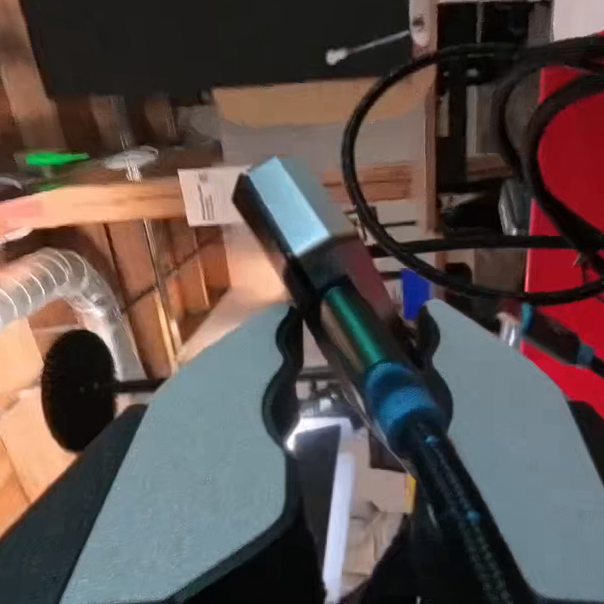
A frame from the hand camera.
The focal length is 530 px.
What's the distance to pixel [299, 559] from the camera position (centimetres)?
Roughly 7.3 cm.
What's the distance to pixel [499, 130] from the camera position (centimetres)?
Roughly 24.2 cm.
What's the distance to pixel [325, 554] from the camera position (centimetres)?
Roughly 60.9 cm.
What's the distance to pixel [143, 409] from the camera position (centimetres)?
Roughly 9.4 cm.
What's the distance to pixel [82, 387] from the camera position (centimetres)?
Roughly 174.5 cm.
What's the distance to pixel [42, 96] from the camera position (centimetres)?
Roughly 415.5 cm.
